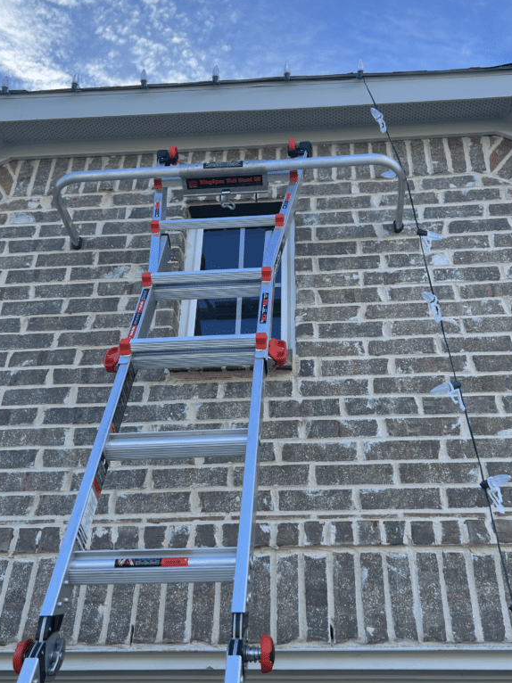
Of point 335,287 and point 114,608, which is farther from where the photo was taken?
point 335,287

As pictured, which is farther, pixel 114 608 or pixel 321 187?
pixel 321 187

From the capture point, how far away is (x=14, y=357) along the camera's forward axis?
152 inches

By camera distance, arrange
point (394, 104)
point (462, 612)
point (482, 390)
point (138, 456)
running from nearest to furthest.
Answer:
point (138, 456), point (462, 612), point (482, 390), point (394, 104)

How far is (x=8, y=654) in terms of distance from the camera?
3.00 meters

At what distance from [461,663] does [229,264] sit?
2.51m

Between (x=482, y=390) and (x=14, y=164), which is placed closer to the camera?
(x=482, y=390)

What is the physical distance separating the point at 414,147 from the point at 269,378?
1802 millimetres

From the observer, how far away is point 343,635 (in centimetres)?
288

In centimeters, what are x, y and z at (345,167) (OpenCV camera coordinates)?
(54, -105, 417)

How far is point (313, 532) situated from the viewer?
3.14 m

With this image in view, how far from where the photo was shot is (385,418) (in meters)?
3.43

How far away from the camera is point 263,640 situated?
1935 mm

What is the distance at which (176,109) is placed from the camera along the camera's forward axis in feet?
13.9

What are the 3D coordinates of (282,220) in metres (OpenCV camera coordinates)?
(0.13, -0.59, 3.41)

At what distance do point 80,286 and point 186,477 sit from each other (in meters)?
1.37

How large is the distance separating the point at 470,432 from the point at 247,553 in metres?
1.58

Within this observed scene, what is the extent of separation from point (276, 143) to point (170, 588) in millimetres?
2714

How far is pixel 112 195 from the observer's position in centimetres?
435

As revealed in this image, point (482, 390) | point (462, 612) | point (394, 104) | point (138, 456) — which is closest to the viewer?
point (138, 456)

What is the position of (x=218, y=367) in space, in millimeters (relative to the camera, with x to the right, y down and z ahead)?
(-199, 138, 3680)

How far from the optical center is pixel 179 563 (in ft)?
6.75

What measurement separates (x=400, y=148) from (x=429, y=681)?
9.75ft
